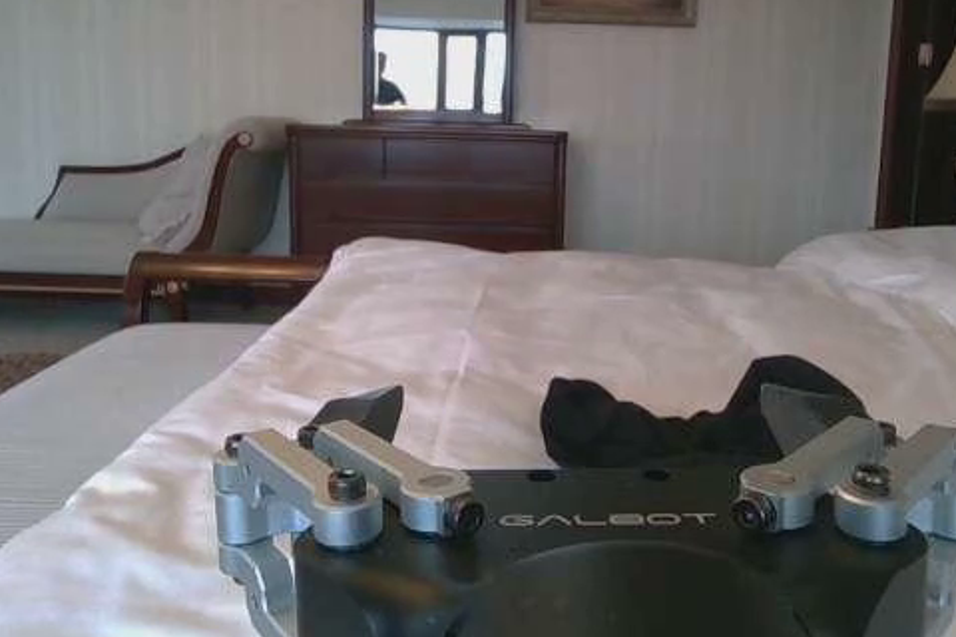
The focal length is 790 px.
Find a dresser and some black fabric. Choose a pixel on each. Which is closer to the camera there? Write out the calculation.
Dresser: at (469, 186), depth ≈ 328.6 cm
Black fabric: at (592, 428), depth ≈ 64.7 cm
Compare the depths: 64.7 < 328.6
Answer: black fabric
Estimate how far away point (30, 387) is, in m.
1.317
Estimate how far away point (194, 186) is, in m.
3.124
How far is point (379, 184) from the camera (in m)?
3.269
